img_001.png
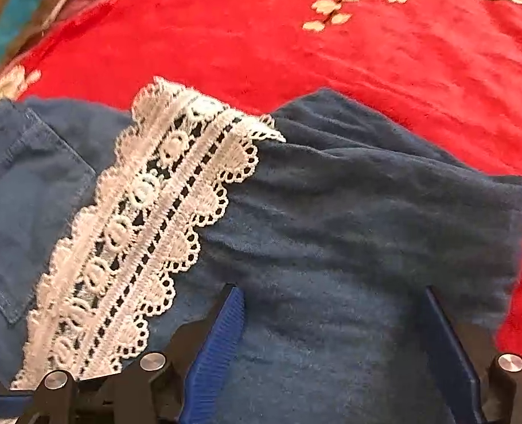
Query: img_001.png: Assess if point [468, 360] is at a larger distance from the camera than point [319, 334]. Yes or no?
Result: No
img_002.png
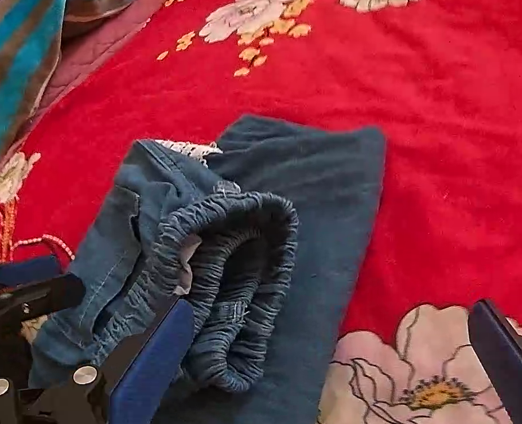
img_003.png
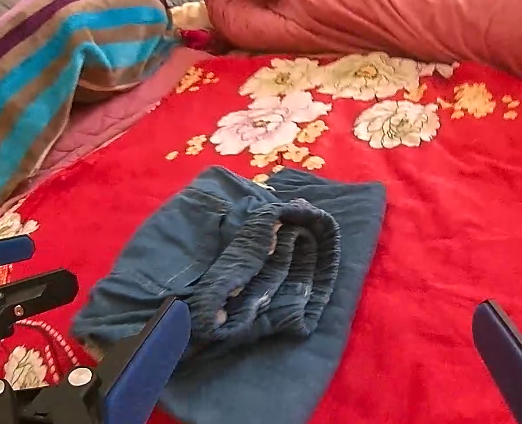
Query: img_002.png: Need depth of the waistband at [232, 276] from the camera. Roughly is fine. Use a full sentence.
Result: The estimated depth of the waistband at [232, 276] from the camera is 16 cm.
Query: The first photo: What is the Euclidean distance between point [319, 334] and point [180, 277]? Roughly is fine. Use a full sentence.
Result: The 3D distance between point [319, 334] and point [180, 277] comes to 5 cm.
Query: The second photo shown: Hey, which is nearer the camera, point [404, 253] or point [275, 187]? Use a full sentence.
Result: Looking at point [404, 253] and point [275, 187], what sits nearer the lens is point [404, 253].
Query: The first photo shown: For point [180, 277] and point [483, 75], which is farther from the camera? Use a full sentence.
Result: Of the two, point [180, 277] and point [483, 75], the farther is point [483, 75].
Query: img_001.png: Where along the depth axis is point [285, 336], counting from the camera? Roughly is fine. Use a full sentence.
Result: In camera coordinates, point [285, 336] has a depth of 11 cm.
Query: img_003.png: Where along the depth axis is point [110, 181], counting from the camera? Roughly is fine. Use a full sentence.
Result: The distance between the camera and point [110, 181] comes out to 48 cm.
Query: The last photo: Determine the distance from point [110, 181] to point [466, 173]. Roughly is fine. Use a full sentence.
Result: The vector from point [110, 181] to point [466, 173] has a length of 46 cm.
